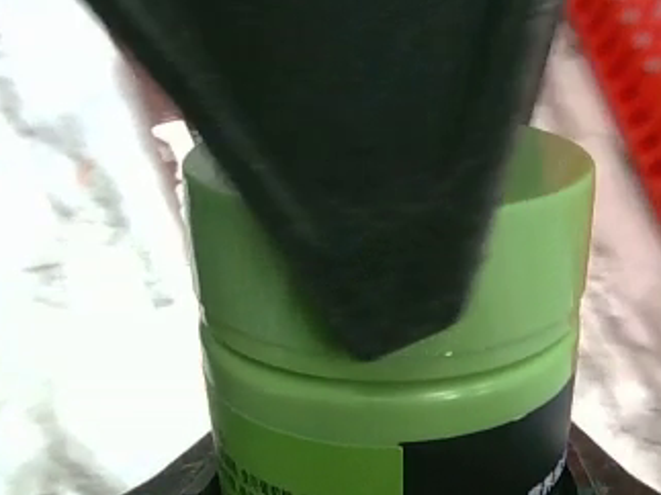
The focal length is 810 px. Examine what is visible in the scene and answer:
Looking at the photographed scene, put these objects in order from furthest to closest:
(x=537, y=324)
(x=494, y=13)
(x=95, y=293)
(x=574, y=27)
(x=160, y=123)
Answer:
(x=574, y=27) > (x=160, y=123) > (x=95, y=293) > (x=537, y=324) > (x=494, y=13)

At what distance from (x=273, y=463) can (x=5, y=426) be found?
0.839 ft

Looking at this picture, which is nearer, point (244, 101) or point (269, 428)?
point (244, 101)

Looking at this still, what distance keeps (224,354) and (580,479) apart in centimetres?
5.0

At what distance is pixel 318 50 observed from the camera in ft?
0.216

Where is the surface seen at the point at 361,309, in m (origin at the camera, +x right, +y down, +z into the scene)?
(0.003, 0.006, 0.076)

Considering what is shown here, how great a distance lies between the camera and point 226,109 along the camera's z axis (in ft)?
0.227

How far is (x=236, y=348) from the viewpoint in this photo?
0.093 meters

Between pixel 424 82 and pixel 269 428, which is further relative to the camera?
pixel 269 428

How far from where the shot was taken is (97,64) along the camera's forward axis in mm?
387

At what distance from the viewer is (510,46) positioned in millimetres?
61

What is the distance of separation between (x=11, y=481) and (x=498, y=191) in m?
0.290

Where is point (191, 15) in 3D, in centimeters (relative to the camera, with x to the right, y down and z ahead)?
(-1.1, -1.8, 6.6)

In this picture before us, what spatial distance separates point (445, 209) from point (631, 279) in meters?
0.361

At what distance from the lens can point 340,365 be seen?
0.086 meters

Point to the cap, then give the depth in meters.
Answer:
[547,254], 0.085 meters

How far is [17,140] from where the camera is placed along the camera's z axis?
365 mm

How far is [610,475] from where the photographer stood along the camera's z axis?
10.4cm
